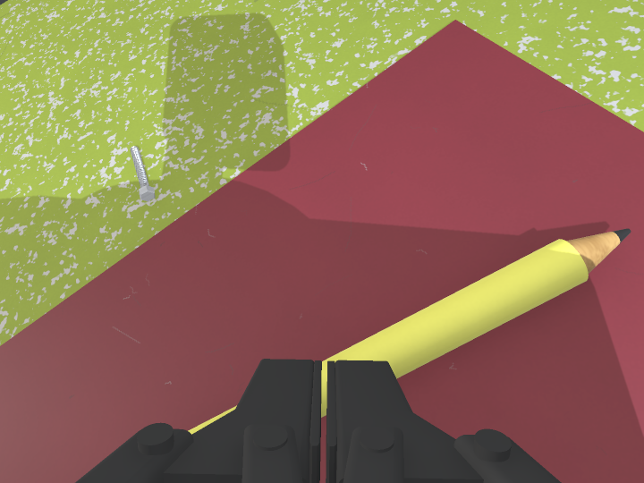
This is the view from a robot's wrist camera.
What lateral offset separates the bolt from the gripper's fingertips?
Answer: Left 6.3 centimetres.
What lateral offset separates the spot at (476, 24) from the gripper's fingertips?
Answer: Right 5.0 centimetres.
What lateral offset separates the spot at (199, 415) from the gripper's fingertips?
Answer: Left 3.2 centimetres.
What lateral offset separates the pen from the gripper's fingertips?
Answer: Right 3.3 centimetres.
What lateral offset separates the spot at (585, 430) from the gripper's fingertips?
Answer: Right 5.3 centimetres.
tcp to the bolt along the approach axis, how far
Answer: Approximately 8.4 centimetres.
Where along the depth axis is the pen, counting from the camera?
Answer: Approximately 10.5 centimetres.
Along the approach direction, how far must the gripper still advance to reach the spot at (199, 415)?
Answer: Approximately 2.5 centimetres.
